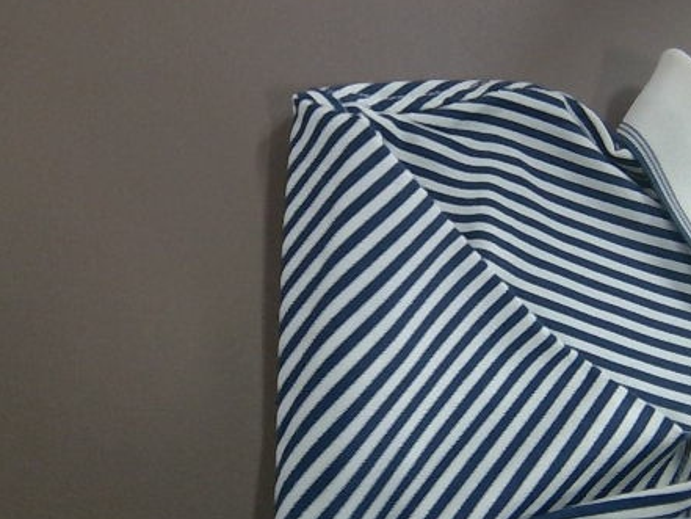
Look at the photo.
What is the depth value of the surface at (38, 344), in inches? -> 7.0
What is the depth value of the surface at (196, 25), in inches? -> 8.9
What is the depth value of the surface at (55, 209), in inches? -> 7.6
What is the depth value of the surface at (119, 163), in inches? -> 7.9
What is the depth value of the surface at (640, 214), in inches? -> 9.5
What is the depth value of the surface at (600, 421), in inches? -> 8.1
